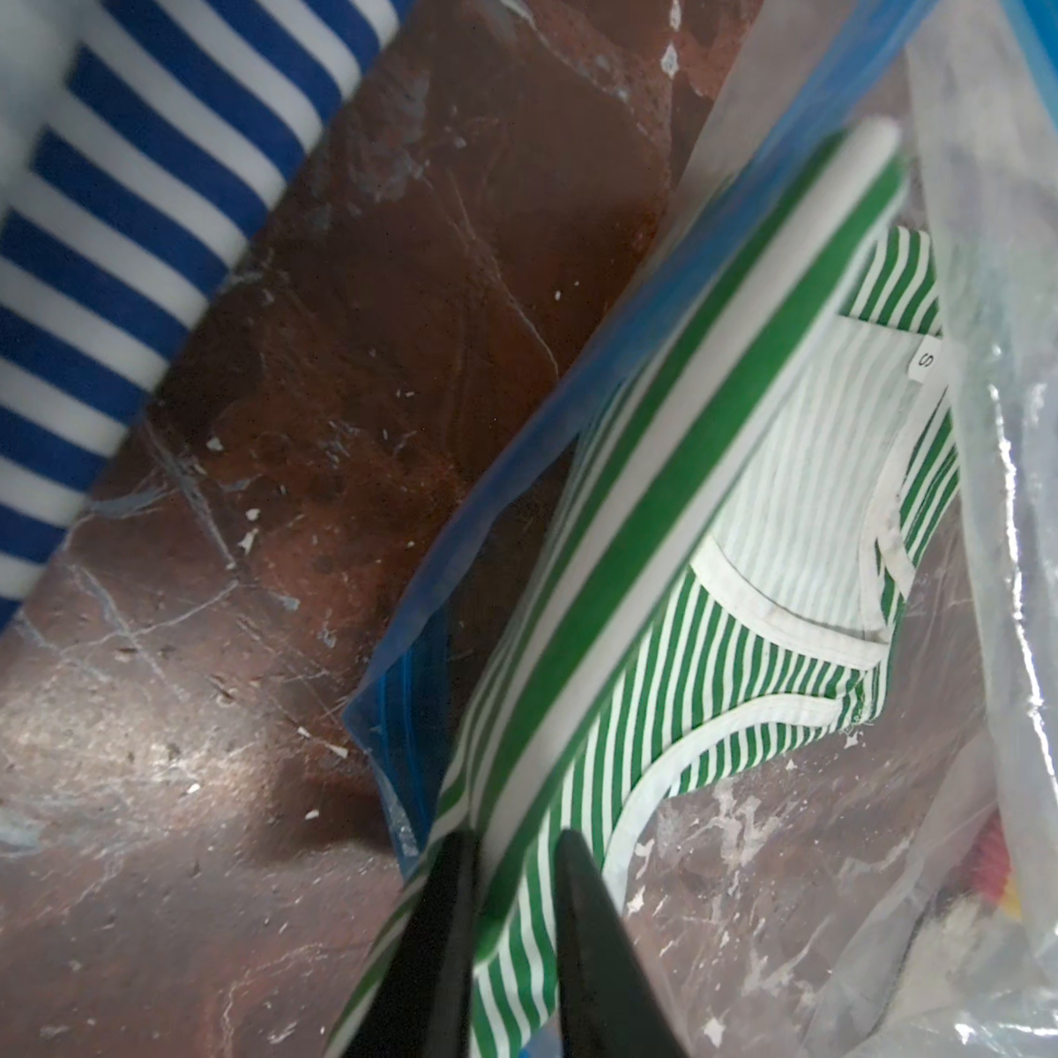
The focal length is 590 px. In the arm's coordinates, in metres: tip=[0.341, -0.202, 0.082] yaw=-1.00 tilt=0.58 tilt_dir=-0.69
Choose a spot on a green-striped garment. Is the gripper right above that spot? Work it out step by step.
Green-striped garment: at (659, 655)
Where the gripper would land: (372, 669)
Error right in the image: about 0.086 m
Error up in the image: about -0.015 m (as if seen from straight overhead; perspective puts the point's pixel above the landing spot)
Image right, in the arm's axes = (cos(yaw), sin(yaw)) = (cos(-1.00), sin(-1.00)) = (0.540, -0.841)
Image up, in the arm's axes = (-sin(yaw), cos(yaw)) = (0.841, 0.540)
Move = error right * image right + error up * image up = 0.086 * (0.540, -0.841) + (-0.015) * (0.841, 0.540) = (0.034, -0.080) m
New position = tip + move = (0.341, -0.202) + (0.034, -0.080) = (0.375, -0.282) m
Length of the move = sqrt(0.034^2 + (-0.080)^2) = 0.087 m
Lined up (within 0.02 m)? 0.087 >= 0.02, so no
